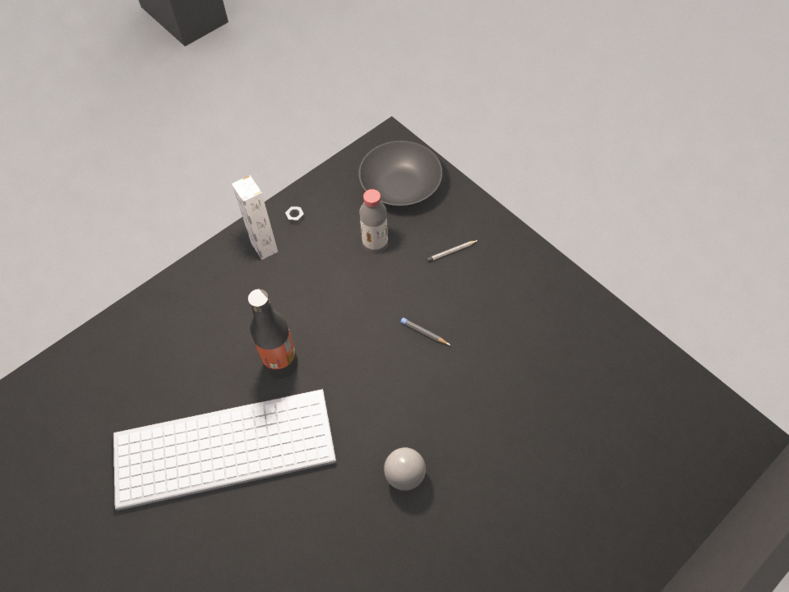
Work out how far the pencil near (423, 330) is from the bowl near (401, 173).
0.38 metres or so.
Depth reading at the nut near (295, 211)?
1.45 metres, roughly.
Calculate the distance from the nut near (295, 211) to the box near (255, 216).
Looks like 0.17 metres.
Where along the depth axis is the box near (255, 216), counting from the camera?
I'd say 1.30 metres.
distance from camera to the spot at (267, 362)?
Close to 1.22 metres.
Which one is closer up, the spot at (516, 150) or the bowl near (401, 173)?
The bowl near (401, 173), by the look of it.
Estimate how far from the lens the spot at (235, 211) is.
Close to 2.58 metres.
